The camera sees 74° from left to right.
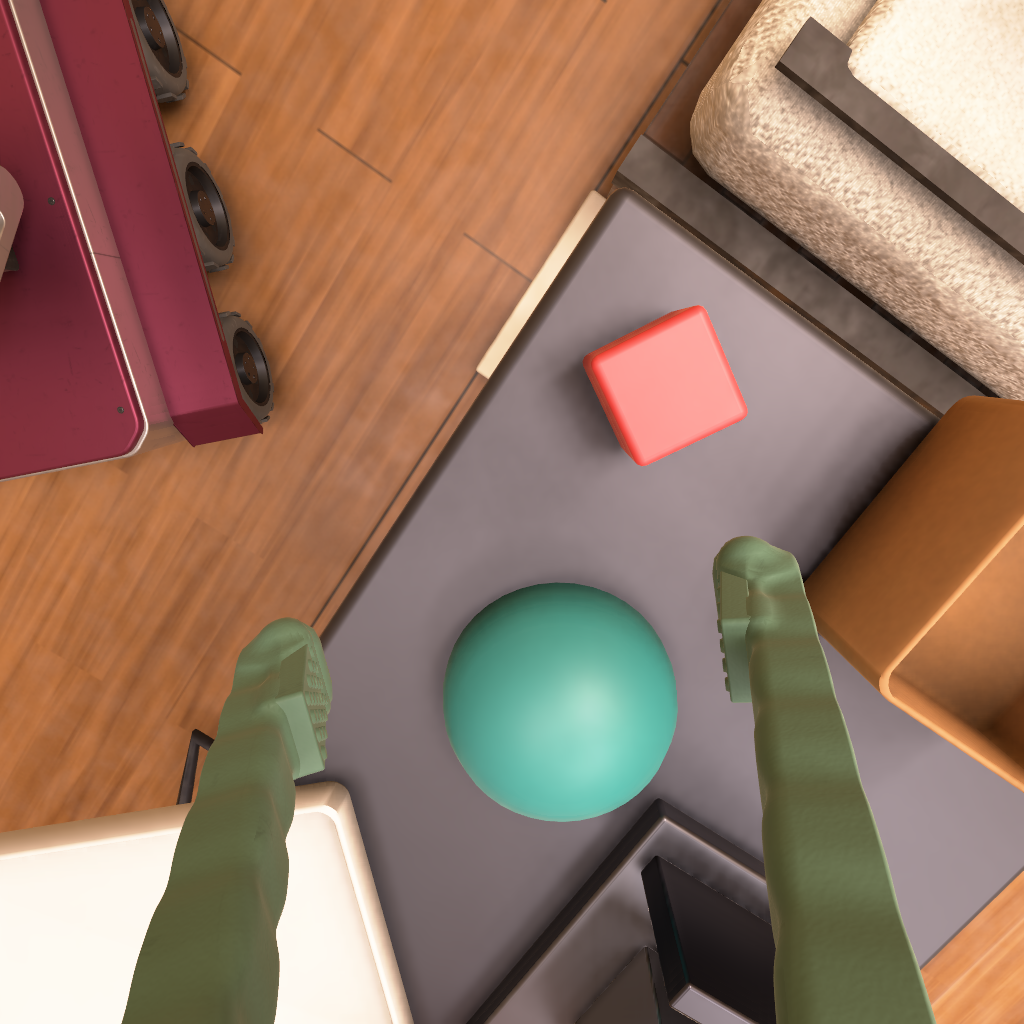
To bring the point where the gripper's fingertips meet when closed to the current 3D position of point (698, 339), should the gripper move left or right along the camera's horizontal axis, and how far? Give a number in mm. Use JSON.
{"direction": "right", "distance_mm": 72}

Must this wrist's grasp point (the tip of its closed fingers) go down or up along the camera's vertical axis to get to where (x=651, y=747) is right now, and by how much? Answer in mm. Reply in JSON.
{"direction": "down", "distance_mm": 81}

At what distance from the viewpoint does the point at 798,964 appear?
0.061 meters

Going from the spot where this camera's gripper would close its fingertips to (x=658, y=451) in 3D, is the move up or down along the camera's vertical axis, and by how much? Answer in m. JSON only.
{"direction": "up", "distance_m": 0.052}

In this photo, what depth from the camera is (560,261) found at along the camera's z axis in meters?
1.034

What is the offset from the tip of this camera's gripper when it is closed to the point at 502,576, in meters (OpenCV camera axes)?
(-0.006, 0.005, 0.174)

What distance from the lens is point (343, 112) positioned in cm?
100.4

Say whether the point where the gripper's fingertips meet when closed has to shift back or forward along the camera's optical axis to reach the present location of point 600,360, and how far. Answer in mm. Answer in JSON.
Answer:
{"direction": "forward", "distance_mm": 99}

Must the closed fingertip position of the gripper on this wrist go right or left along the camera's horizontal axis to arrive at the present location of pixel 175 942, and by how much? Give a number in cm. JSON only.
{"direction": "left", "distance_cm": 4.0}

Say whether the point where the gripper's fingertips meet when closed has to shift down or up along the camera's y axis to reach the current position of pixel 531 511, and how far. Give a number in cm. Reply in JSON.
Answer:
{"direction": "up", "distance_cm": 2.8}

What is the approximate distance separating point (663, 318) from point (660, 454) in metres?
0.059

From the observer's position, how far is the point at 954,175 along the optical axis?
59.3 centimetres

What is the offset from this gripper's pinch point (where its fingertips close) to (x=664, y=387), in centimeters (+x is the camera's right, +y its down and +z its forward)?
(6.0, -7.7, 10.1)

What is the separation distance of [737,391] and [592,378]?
60 millimetres

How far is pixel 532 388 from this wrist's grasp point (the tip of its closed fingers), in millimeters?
174

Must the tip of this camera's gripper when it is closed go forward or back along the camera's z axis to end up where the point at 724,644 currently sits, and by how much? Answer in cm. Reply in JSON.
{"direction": "back", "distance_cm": 4.1}

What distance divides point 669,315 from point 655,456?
6.1 centimetres

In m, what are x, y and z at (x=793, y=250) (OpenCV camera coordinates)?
(0.327, -0.304, 0.791)

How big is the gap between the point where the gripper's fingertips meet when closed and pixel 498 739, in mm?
153

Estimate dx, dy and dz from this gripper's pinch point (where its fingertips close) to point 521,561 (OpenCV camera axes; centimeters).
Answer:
(0.3, -0.3, 17.1)
